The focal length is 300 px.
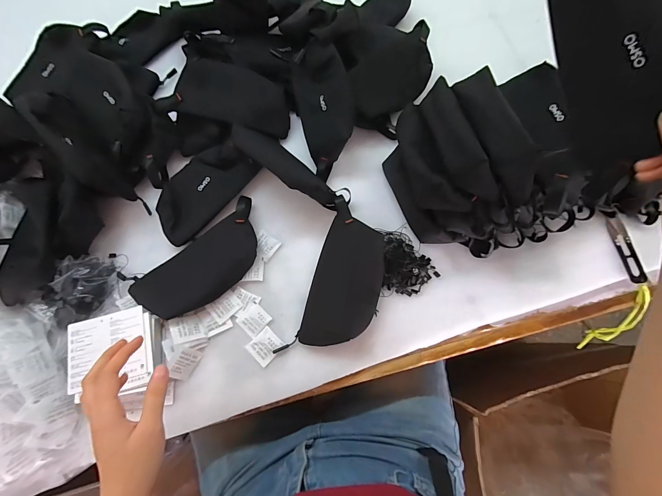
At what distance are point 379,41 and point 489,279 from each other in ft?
1.414

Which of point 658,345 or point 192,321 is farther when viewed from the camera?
point 192,321

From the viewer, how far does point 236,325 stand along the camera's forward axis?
0.436m

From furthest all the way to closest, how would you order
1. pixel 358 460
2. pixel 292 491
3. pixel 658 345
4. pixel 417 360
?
1. pixel 417 360
2. pixel 358 460
3. pixel 292 491
4. pixel 658 345

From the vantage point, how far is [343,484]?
0.331m

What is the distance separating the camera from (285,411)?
0.489m

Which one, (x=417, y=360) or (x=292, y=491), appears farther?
(x=417, y=360)

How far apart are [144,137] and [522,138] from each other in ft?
1.795

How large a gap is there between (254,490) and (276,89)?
0.609m

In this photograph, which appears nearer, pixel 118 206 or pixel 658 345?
pixel 658 345

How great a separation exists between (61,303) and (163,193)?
0.677ft

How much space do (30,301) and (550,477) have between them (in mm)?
1273

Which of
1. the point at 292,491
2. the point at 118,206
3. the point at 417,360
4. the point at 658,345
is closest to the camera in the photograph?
the point at 658,345

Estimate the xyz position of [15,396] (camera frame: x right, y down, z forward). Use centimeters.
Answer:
(-39.2, 18.5, 37.0)

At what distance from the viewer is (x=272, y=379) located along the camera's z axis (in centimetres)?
41.2

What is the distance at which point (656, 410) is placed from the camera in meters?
0.252

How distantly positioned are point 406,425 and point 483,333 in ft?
0.571

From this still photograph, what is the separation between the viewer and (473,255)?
1.509ft

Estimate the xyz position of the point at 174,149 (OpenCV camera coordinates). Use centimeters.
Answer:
(-26.7, -16.9, 50.7)

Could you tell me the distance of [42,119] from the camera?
0.414m

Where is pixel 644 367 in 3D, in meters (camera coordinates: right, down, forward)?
(0.275, 0.105, 0.261)

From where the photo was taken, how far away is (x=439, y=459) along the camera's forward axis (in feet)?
1.234

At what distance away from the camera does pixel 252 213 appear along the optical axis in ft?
1.622
